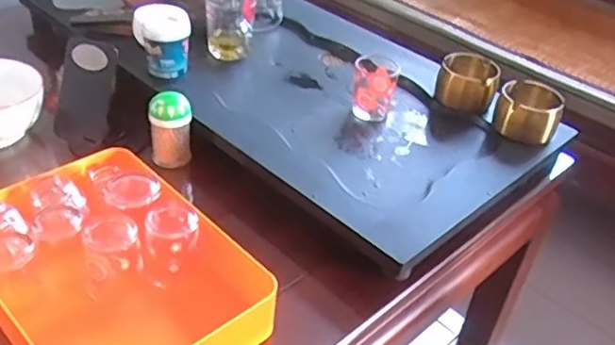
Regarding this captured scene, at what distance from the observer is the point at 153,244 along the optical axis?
59.0cm

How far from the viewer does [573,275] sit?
1371 millimetres

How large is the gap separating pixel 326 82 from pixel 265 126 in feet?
0.511

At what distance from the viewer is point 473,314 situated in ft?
3.318

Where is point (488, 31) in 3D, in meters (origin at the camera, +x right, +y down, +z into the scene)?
(0.419, -0.327, 1.460)

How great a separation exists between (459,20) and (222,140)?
913mm

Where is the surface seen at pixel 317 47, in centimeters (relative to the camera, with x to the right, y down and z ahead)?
(1.5, -18.9, 95.1)

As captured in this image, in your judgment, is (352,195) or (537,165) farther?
(537,165)

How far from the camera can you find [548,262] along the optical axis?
1.400 m

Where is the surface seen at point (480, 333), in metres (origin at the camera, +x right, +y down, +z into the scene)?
(0.282, 0.262, 1.025)

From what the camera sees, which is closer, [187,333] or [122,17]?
[187,333]

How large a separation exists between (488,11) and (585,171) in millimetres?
464

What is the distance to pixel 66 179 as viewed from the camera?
625 millimetres

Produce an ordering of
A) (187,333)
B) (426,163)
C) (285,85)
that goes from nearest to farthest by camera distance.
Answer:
1. (187,333)
2. (426,163)
3. (285,85)

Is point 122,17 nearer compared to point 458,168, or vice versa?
point 458,168

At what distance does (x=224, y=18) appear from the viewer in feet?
2.928

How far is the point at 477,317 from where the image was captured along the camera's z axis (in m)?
1.012

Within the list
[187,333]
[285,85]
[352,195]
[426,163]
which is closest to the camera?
[187,333]

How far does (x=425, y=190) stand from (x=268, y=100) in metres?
0.245

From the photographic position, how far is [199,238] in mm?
615

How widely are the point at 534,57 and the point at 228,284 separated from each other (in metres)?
0.998

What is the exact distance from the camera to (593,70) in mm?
1325

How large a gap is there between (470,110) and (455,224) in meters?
0.216
